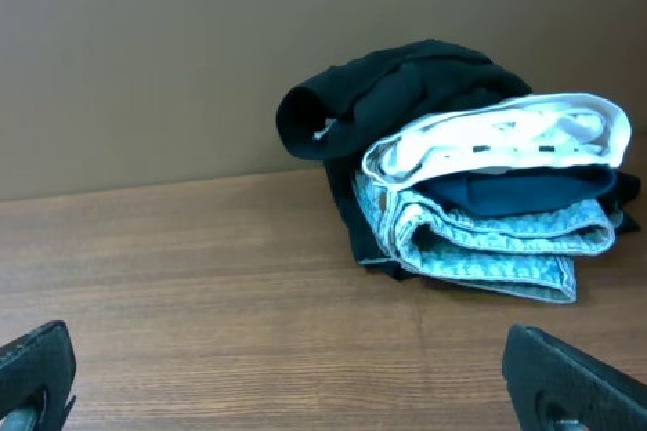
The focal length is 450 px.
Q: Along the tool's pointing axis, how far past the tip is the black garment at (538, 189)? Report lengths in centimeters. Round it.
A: 24 centimeters
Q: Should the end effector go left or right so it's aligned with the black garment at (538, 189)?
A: right
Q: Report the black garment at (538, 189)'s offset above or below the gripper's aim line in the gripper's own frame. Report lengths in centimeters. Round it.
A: 8 centimeters down
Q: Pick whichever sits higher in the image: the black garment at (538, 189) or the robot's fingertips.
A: the black garment at (538, 189)
